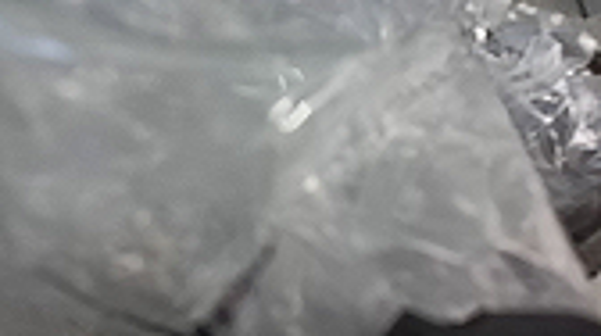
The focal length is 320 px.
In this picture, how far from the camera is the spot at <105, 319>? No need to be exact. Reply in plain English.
Seen from the camera, the spot at <105, 319> lies at a depth of 10 cm.
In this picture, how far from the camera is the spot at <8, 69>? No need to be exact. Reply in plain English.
Seen from the camera, the spot at <8, 69> lies at a depth of 13 cm.
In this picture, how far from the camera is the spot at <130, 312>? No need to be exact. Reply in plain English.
Seen from the camera, the spot at <130, 312> lies at a depth of 10 cm.
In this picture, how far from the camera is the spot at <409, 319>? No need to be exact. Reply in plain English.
Seen from the camera, the spot at <409, 319> lies at a depth of 7 cm.
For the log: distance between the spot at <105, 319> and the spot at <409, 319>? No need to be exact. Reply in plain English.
The distance from the spot at <105, 319> to the spot at <409, 319> is 9 cm.
